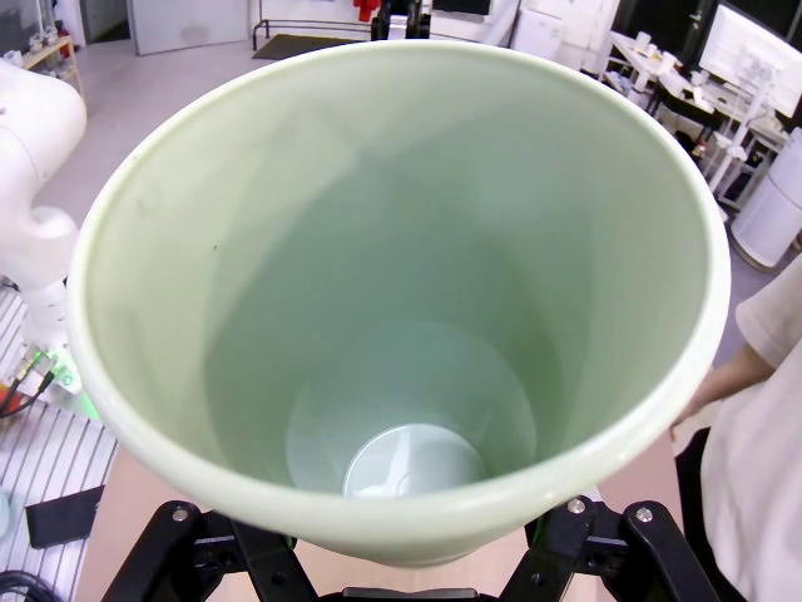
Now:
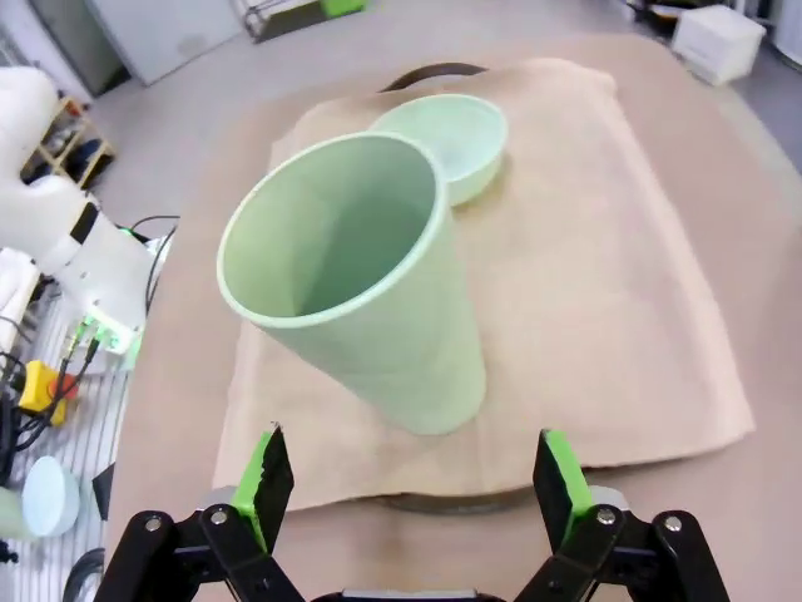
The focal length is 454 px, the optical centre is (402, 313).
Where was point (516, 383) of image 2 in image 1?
[441, 572]
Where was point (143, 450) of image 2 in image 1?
[121, 536]
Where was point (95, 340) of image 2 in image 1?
[52, 373]
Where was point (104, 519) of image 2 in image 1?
[34, 547]
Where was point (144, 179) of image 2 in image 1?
[105, 155]
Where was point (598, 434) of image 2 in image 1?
out of view
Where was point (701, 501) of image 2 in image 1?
out of view
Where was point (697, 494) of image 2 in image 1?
out of view
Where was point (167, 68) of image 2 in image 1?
[165, 45]
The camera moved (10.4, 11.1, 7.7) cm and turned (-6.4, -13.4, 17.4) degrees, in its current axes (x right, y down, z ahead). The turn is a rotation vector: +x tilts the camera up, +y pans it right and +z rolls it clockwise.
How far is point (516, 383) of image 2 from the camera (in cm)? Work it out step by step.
In image 1: (441, 572)
Lens distortion: too large to triangulate
Estimated depth: about 26.8 cm
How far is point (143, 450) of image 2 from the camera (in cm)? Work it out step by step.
In image 1: (121, 536)
Lens distortion: too large to triangulate
Estimated depth: about 31.9 cm
